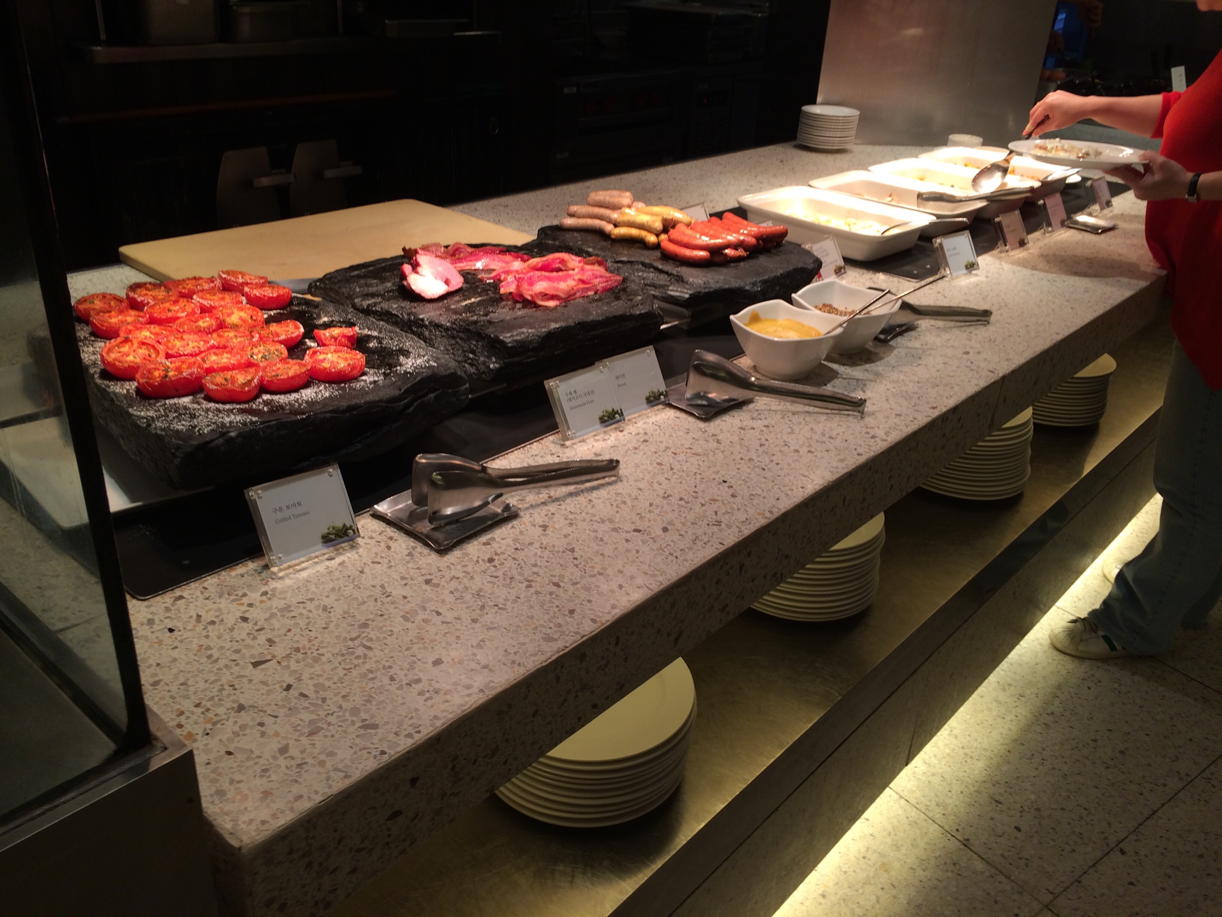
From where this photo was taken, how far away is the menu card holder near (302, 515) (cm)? 143 cm
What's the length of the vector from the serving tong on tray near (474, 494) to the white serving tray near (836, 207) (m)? 1.17 m
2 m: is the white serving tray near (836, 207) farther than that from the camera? yes
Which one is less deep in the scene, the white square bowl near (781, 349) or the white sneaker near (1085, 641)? the white square bowl
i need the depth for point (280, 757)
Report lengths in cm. 122 cm
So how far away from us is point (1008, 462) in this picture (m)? 2.33 m
